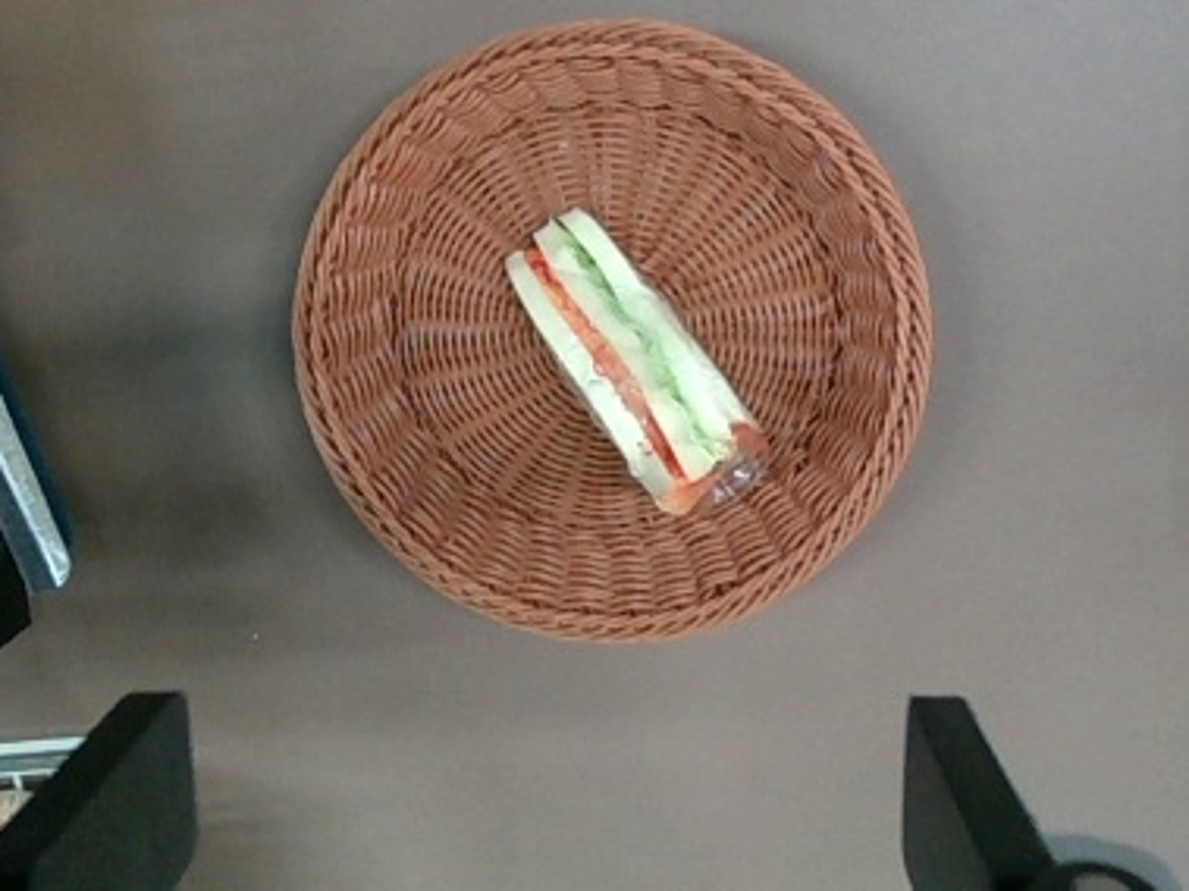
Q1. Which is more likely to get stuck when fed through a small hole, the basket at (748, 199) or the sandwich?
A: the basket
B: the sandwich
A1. A: the basket

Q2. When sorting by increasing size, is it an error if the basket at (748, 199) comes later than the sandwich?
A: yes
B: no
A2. B: no

